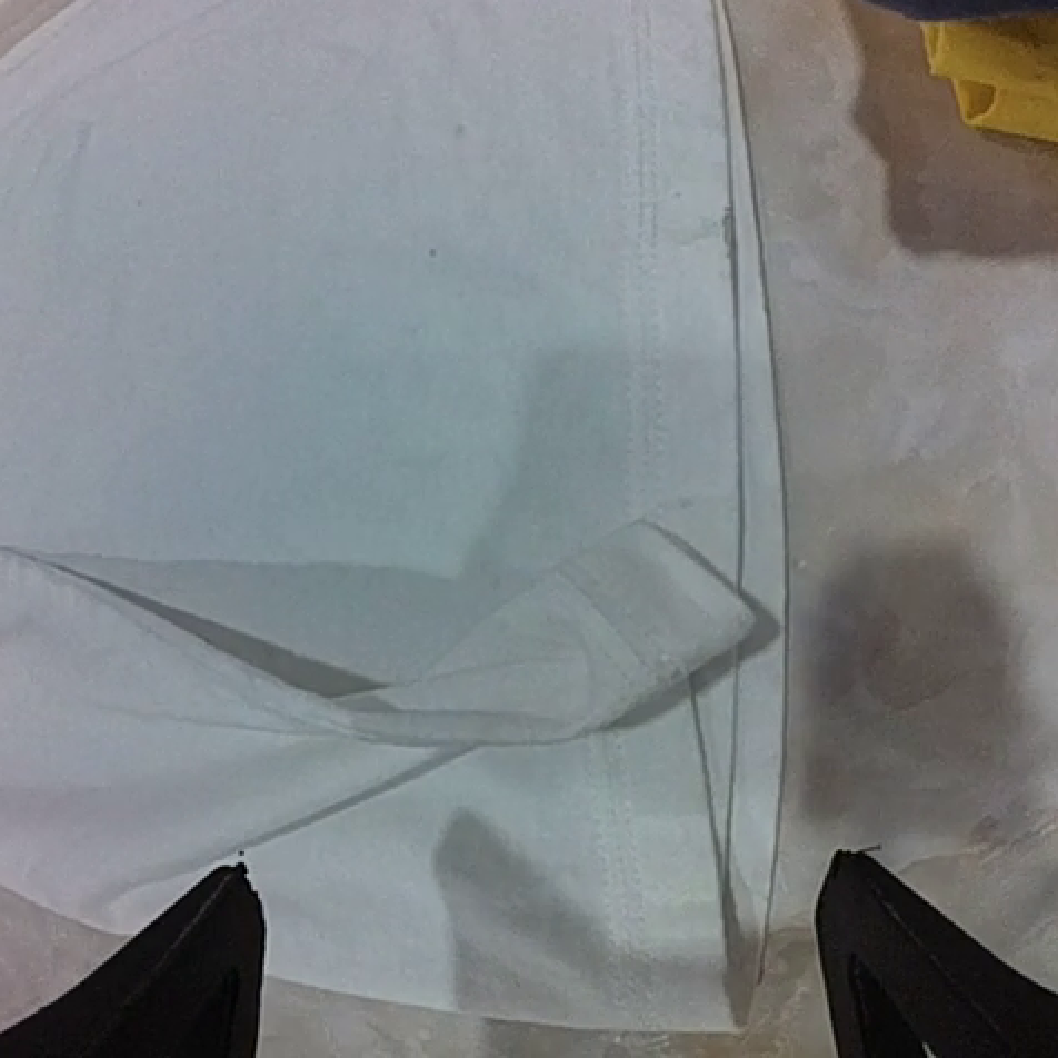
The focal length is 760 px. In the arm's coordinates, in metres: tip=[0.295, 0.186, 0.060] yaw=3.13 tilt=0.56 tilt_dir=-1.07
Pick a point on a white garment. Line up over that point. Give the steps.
White garment: at (294, 447)
Spot straight below the gripper: (617, 801)
Error right in the picture: about -0.072 m
Error up in the picture: about 0.074 m
Picture right, in the arm's axes = (cos(yaw), sin(yaw)) = (cos(3.13), sin(3.13)) = (-1.000, 0.012)
Picture up, in the arm's axes = (-sin(yaw), cos(yaw)) = (-0.012, -1.000)
Move = error right * picture right + error up * picture up = -0.072 * (-1.000, 0.012) + 0.074 * (-0.012, -1.000) = (0.071, -0.075) m
Target = tip + move = (0.295, 0.186) + (0.071, -0.075) = (0.366, 0.111) m
Distance to move = sqrt(0.071^2 + (-0.075)^2) = 0.103 m
Already lined up (within 0.02 m)? 0.103 >= 0.02, so no
